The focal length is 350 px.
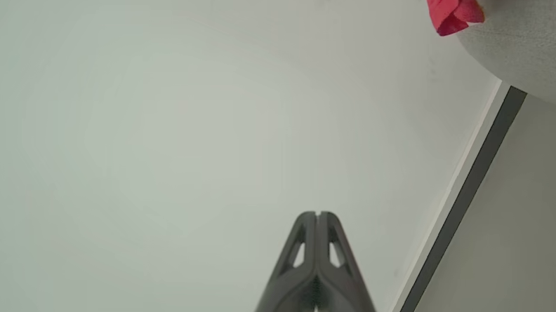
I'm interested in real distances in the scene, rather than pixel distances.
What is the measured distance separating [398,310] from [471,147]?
0.48 metres

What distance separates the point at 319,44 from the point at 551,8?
0.43 metres

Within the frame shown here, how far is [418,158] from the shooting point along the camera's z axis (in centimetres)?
70.0

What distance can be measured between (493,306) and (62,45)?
0.91m

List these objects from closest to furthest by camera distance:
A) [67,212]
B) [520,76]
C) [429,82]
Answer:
[520,76] → [429,82] → [67,212]

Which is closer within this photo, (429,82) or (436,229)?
(429,82)

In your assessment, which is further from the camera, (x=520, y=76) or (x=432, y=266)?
(x=432, y=266)

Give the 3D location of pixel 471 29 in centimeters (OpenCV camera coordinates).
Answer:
(18.7, -12.4, 32.7)

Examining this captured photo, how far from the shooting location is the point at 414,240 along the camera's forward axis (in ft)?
2.56

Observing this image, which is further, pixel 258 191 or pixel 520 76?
pixel 258 191

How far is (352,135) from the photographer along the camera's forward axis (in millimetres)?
682

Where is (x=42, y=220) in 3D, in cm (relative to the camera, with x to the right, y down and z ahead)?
(-49.4, 13.7, 75.8)

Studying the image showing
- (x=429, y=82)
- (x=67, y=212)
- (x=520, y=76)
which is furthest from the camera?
(x=67, y=212)

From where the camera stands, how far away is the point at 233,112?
66.8 cm

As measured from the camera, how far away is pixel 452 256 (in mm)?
760

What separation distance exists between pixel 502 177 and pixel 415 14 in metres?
0.37

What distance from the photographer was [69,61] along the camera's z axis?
638mm

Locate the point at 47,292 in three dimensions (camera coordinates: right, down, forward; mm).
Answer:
(-551, 327, 835)

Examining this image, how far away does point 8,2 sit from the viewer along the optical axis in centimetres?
60.4

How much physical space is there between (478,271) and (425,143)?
30.1cm

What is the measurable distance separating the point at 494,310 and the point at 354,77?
0.53m

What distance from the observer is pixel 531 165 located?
1.943 feet

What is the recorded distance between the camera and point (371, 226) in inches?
30.13
